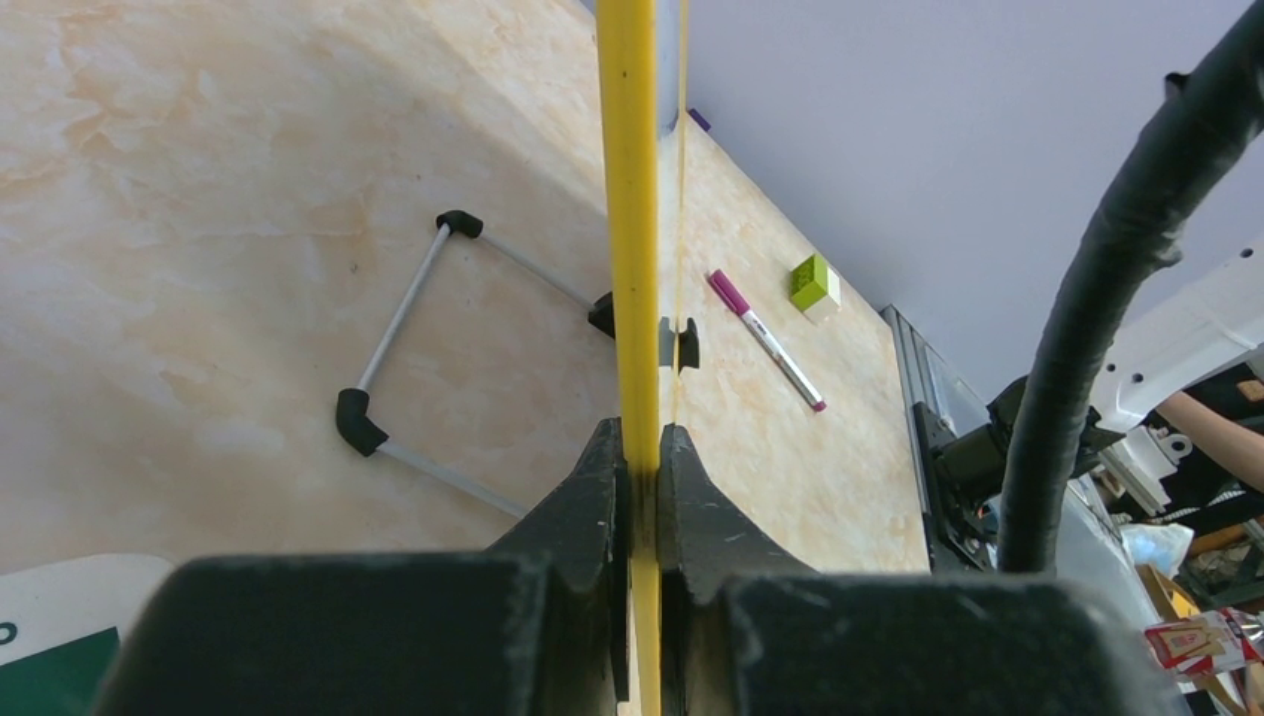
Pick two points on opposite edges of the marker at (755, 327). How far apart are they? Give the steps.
Real size: about 14.3 cm
Opposite edges: (712, 273), (822, 410)
Size in the image = sqrt((822 - 712)^2 + (410 - 273)^2) = 176 px
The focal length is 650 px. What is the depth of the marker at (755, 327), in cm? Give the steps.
Depth = focal length * real size / size in the image = 650 * 14.3 / 176 = 52.8 cm
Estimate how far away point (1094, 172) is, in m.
0.745
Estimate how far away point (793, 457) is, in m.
0.460
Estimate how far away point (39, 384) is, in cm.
18.0
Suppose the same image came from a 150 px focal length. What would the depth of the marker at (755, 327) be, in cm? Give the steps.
Depth = focal length * real size / size in the image = 150 * 14.3 / 176 = 12.2 cm
